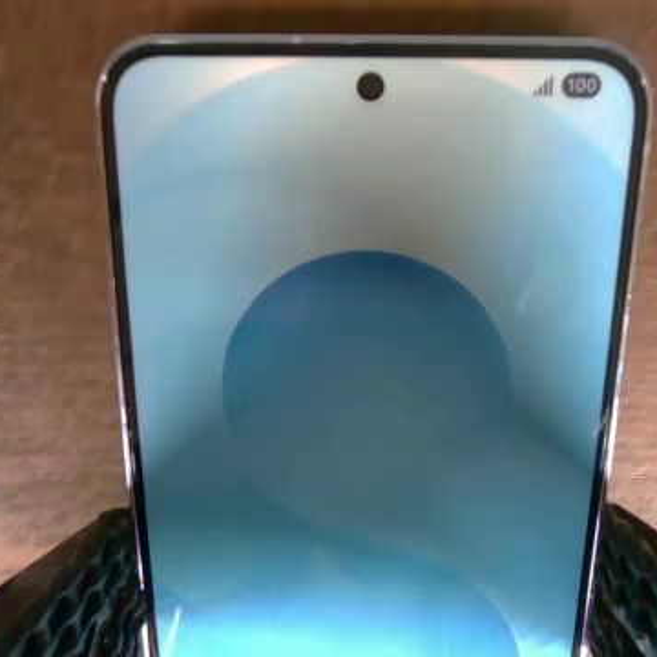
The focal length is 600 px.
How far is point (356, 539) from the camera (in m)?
0.088
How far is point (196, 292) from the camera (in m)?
0.080
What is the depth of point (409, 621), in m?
0.092
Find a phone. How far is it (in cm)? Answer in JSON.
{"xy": [375, 185], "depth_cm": 7.7}
